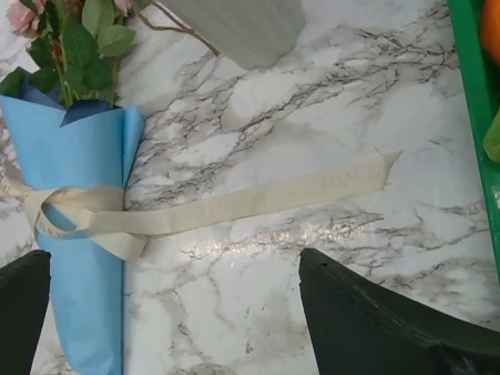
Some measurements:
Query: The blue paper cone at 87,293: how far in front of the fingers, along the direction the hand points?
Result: 12.7 cm
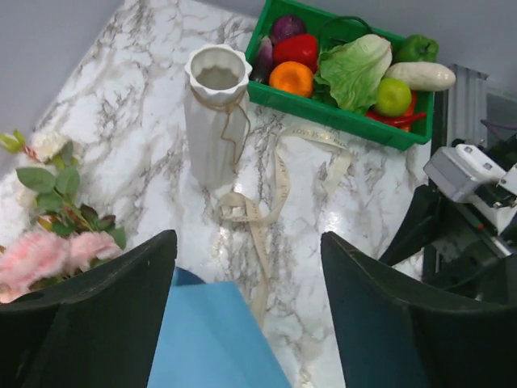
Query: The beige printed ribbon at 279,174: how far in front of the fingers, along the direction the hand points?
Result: 30.9 cm
